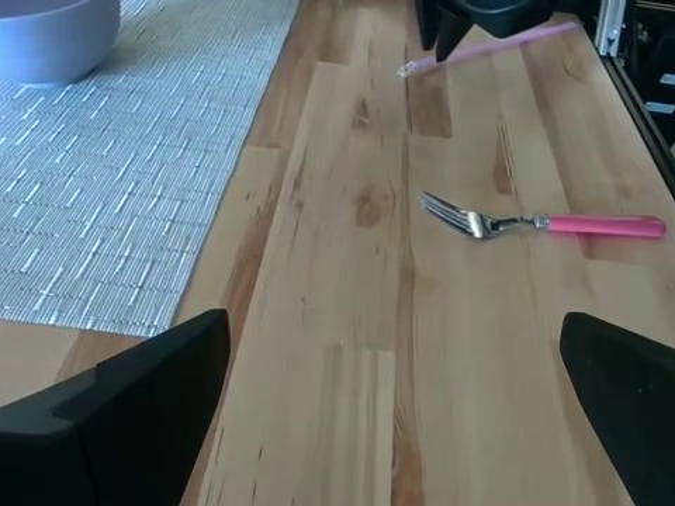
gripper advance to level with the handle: 9.0 inches
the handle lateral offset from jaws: right: 5.8 inches
